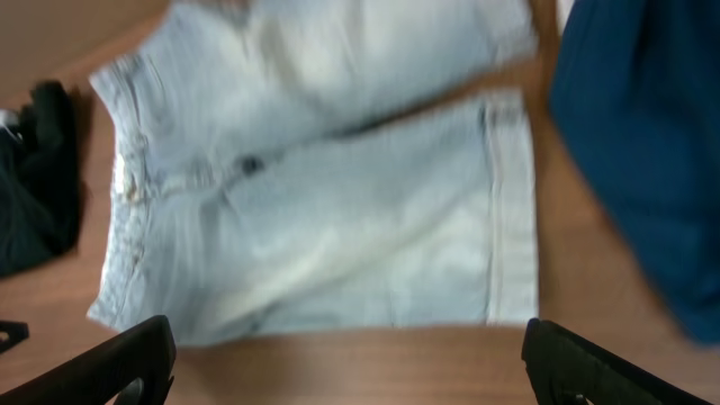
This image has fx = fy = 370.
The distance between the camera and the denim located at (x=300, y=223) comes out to 37 centimeters.
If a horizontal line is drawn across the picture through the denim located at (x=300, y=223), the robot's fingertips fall below it.
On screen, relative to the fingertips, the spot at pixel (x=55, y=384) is lower.
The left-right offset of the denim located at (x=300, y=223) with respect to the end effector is 6 centimeters to the left.
